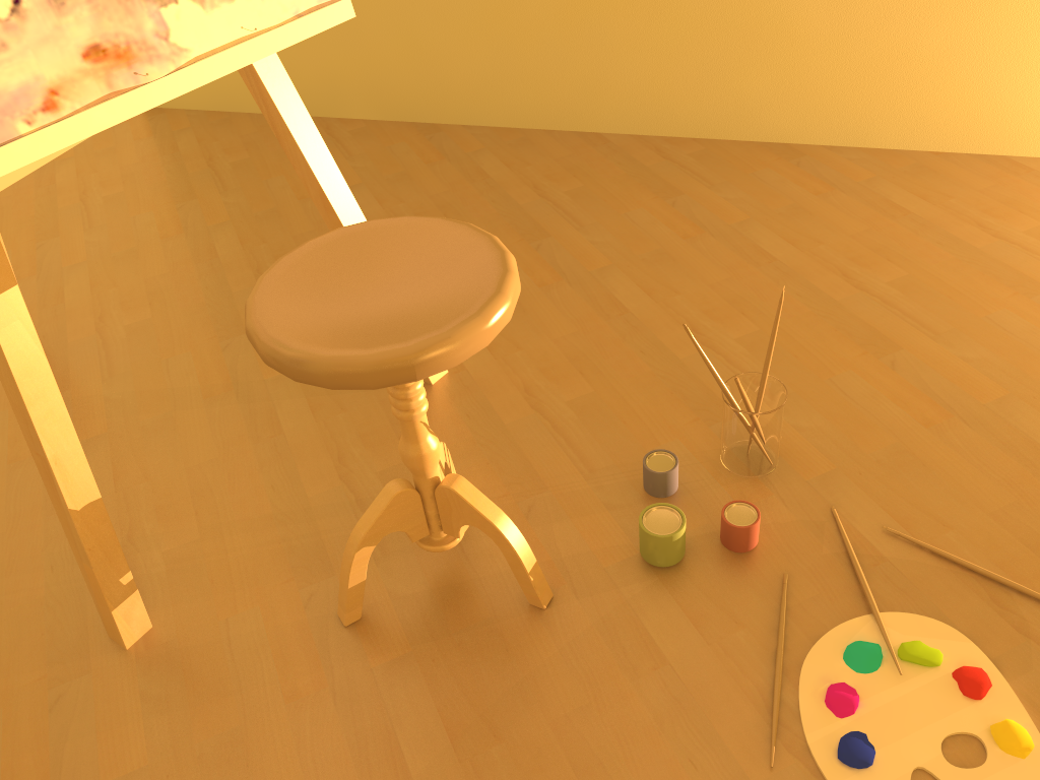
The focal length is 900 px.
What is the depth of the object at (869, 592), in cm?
135.2
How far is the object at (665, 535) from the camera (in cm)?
142.5
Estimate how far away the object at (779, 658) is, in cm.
126.9
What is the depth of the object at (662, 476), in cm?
154.0
